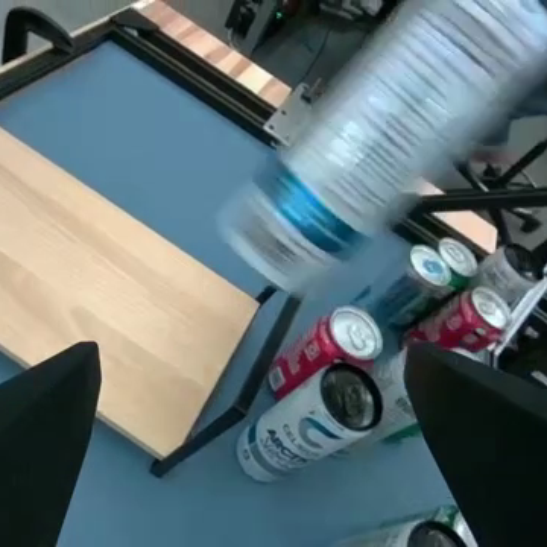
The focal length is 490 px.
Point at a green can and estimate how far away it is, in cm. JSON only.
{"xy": [458, 257], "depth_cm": 59.8}
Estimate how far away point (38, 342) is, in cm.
41.9
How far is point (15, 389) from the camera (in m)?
0.08
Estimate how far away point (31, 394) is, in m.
0.08
